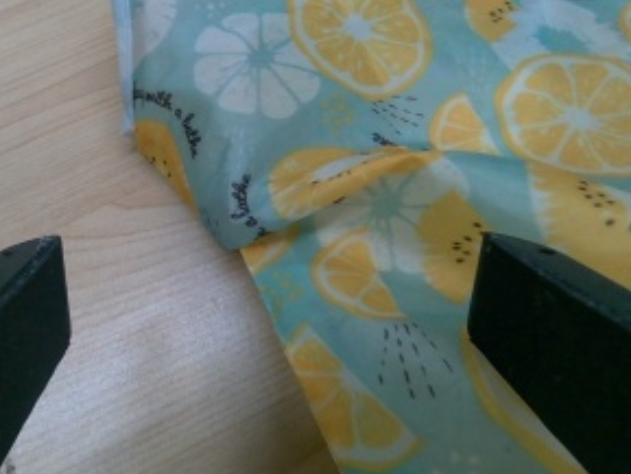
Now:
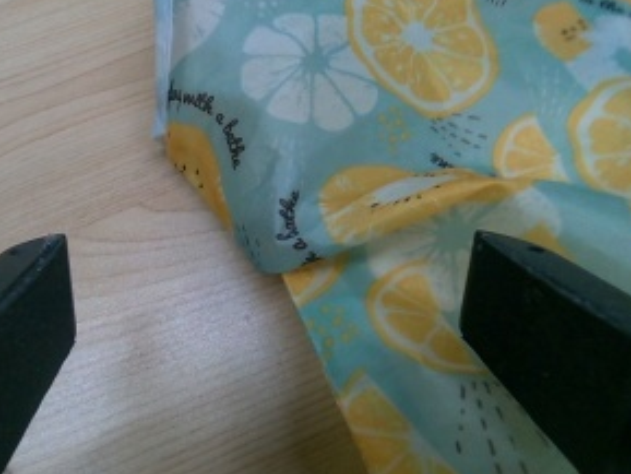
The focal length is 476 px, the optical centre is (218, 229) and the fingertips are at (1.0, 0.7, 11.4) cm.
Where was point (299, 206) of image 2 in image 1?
[251, 188]
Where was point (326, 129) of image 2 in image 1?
[272, 118]
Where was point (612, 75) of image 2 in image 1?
[534, 52]
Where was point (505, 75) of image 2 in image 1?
[438, 58]
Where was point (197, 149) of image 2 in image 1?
[162, 142]
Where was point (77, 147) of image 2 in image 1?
[50, 153]
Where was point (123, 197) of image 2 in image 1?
[96, 197]
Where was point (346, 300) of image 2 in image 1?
[294, 266]
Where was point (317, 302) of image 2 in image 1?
[269, 270]
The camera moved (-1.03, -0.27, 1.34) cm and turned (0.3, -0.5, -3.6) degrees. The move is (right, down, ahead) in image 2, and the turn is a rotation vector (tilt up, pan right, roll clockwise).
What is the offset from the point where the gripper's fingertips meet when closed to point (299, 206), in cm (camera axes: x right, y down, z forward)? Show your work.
Match in image 1: (251, 188)
Lens distortion: small
With the camera's turn undone = (251, 188) rotated by (-0.3, 0.5, 3.6) degrees = (258, 193)
Parallax in x = 258 - 299 = -41 px
Pixels from centre = 258 - 218 = 40 px
Depth = (focal length * move right - pixels from centre * move ahead) / parallax = (476 * (-1.03) - 40 * 1.34) / (-41) = (-490.28 - 53.6) / (-41) = -543.88 / (-41) = 13.3 cm
Right of the camera = (x - centre x) * depth / focal length = (299 - 218) * 13.3 / 476 = 2.3 cm
Down from the camera = (y - centre y) * depth / focal length = (206 - 229) * 13.3 / 476 = -0.6 cm
From the fingertips = (right, down, depth) - fingertips = (2.3, -0.6, 13.3) - (1.0, 0.7, 11.4) = (1.3, -1.3, 1.9) cm
Is that point where the fingertips would close? no
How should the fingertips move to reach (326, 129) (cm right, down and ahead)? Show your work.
Match in image 1: (272, 118)
Lens distortion: small
With the camera's turn undone = (272, 118) rotated by (-0.3, 0.5, 3.6) degrees = (283, 124)
Parallax in x = 283 - 326 = -43 px
Pixels from centre = 283 - 218 = 65 px
Depth = (focal length * move right - pixels from centre * move ahead) / parallax = (476 * (-1.03) - 65 * 1.34) / (-43) = (-490.28 - 87.1) / (-43) = -577.38 / (-43) = 13.4 cm
Right of the camera = (x - centre x) * depth / focal length = (326 - 218) * 13.4 / 476 = 3.0 cm
Down from the camera = (y - centre y) * depth / focal length = (129 - 229) * 13.4 / 476 = -2.8 cm
From the fingertips = (right, down, depth) - fingertips = (3.0, -2.8, 13.4) - (1.0, 0.7, 11.4) = (2.0, -3.5, 2.0) cm
Is that point where the fingertips would close? no
